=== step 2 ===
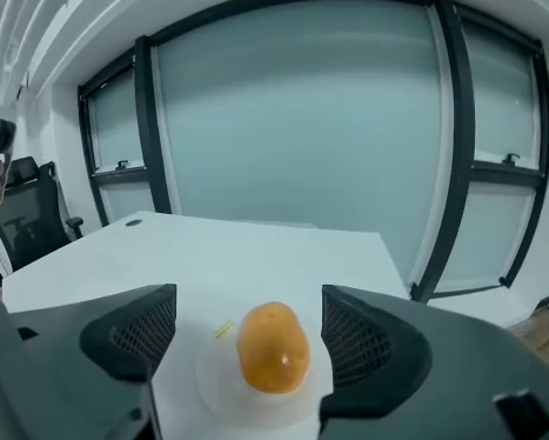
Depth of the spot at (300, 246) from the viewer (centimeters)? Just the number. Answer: 44.1
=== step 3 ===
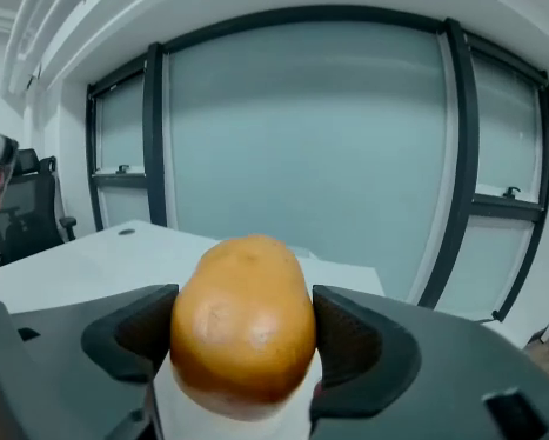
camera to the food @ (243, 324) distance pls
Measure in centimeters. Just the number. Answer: 6.3
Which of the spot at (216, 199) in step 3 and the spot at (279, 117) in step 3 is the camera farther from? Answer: spot at (216, 199) in step 3
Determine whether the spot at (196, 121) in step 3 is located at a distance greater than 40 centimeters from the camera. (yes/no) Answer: Yes.
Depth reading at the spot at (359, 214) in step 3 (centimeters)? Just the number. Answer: 87.8
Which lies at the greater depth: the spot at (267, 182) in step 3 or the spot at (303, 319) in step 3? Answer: spot at (267, 182) in step 3
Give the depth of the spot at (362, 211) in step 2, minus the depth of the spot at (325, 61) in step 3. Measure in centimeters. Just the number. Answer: 26.0
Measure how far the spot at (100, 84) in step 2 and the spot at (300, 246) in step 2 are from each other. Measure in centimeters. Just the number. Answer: 174.6
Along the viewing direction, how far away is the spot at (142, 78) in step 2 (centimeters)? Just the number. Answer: 67.7
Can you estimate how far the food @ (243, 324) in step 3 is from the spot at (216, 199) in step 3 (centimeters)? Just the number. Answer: 100.7
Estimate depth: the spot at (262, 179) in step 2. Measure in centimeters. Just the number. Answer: 94.5
